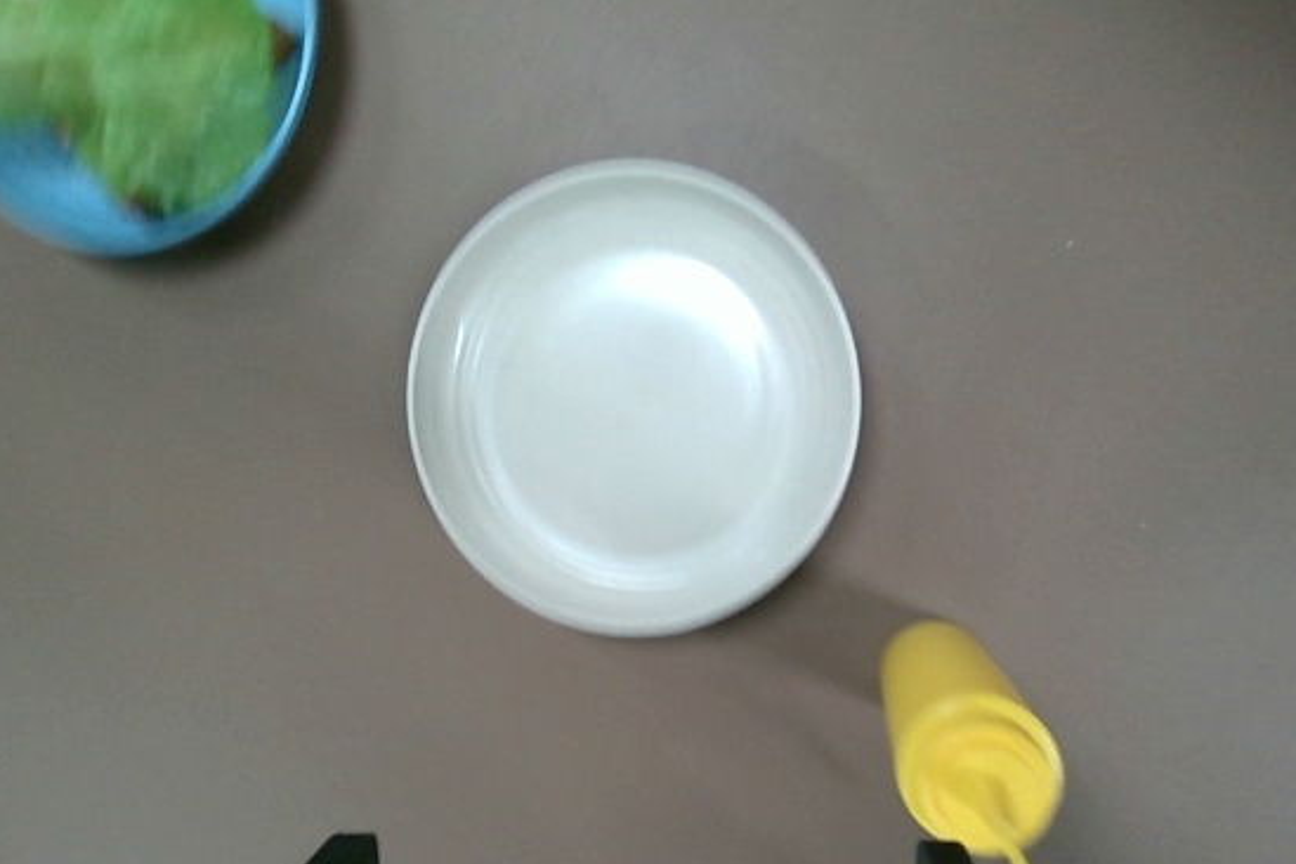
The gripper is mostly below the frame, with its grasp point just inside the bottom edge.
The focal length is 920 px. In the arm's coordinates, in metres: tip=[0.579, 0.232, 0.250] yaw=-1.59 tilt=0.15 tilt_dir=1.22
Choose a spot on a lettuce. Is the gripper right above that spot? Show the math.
Lettuce: pixel (140, 57)
Where the gripper would land: (767, 621)
Offset right in the picture ≈ -0.263 m
Offset up in the picture ≈ 0.248 m
Picture right, in the arm's axes = (cos(yaw), sin(yaw)) = (cos(-1.59), sin(-1.59)) = (-0.019, -1.000)
Picture up, in the arm's axes = (-sin(yaw), cos(yaw)) = (1.000, -0.019)
Move = offset right * picture right + offset up * picture up = -0.263 * (-0.019, -1.000) + 0.248 * (1.000, -0.019) = (0.253, 0.258) m
New position = tip + move = (0.579, 0.232) + (0.253, 0.258) = (0.832, 0.490) m
Distance to move = sqrt(0.253^2 + 0.258^2) = 0.361 m
Lined up (within 0.02 m)? 0.361 >= 0.02, so no
